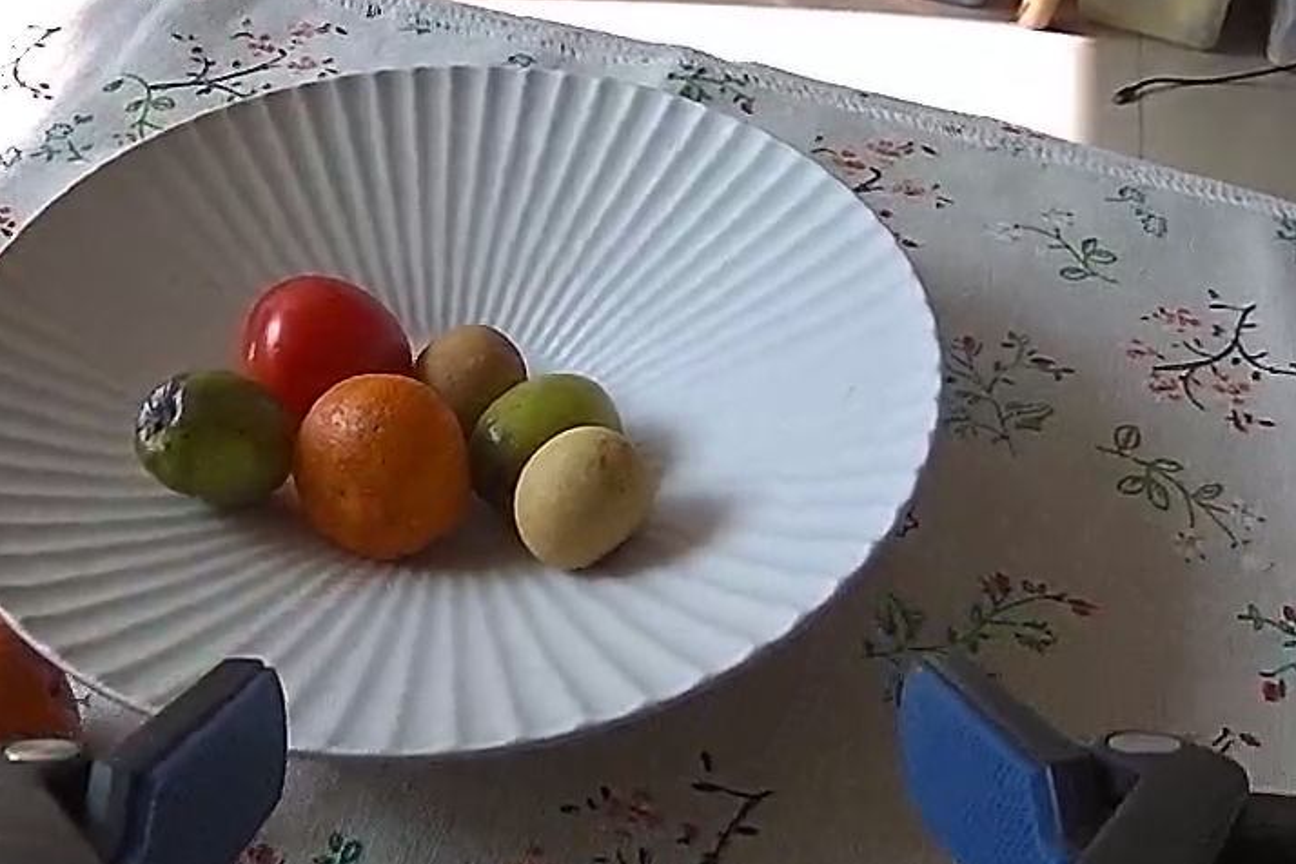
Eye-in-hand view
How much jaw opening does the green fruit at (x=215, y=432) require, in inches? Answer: 1.3 inches wide.
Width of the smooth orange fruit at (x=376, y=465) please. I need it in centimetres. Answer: 3.5 centimetres
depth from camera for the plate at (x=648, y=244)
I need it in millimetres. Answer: Close to 326 millimetres.
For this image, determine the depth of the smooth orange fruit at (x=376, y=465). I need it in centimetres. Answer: Its depth is about 25.4 centimetres.
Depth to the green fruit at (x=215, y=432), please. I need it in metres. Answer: That's 0.255 metres.
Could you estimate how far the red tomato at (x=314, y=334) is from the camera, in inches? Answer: The depth is 11.2 inches.
